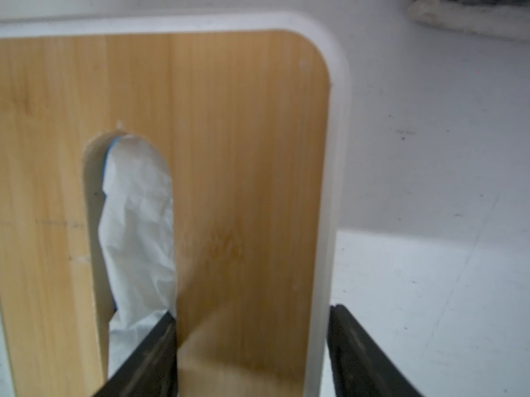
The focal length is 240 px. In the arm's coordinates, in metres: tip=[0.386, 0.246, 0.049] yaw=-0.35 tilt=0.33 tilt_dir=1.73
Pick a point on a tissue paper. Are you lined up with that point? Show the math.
Tissue paper: pixel (137, 220)
Going straight down, the gripper lands at: (254, 318)
Gap right in the picture ≈ -0.036 m
Gap up in the picture ≈ 0.040 m
Picture right, in the arm's axes = (cos(yaw), sin(yaw)) = (cos(-0.35), sin(-0.35)) = (0.939, -0.343)
Picture up, in the arm's axes = (-sin(yaw), cos(yaw)) = (0.343, 0.939)
Move = gap right · picture right + gap up · picture up = -0.036 · (0.939, -0.343) + 0.040 · (0.343, 0.939) = (-0.020, 0.050) m
Target = tip + move = (0.386, 0.246) + (-0.020, 0.050) = (0.366, 0.296) m
Distance to move = √((-0.020)² + 0.050²) = 0.054 m
Lined up (within 0.02 m)? 0.054 ≥ 0.02, so no
